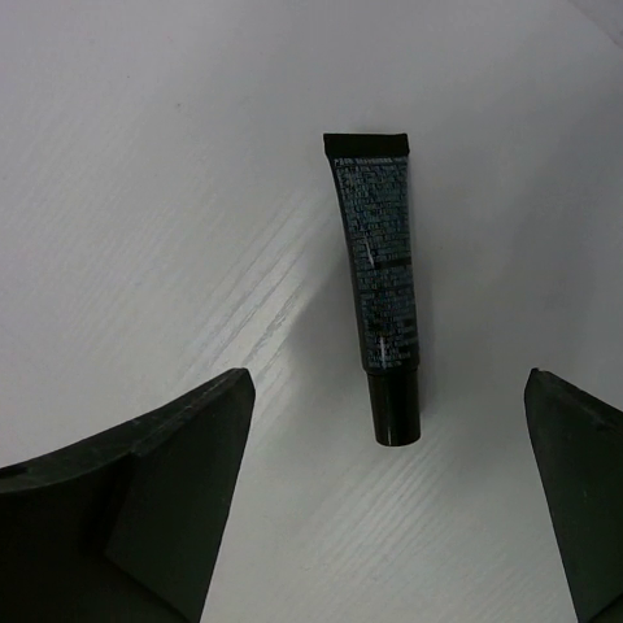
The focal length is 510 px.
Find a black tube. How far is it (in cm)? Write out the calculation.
Location: (380, 279)
Opposite edges: (365, 134), (381, 444)
Apparent size = √((381 − 365)² + (444 − 134)²) = 310 px
True size ≈ 9.7 cm
Depth = focal length × true size / apparent size = 510 × 9.7 / 310 = 16.0 cm
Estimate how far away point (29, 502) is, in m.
0.060
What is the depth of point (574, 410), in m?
0.109
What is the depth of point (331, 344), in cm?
17.5
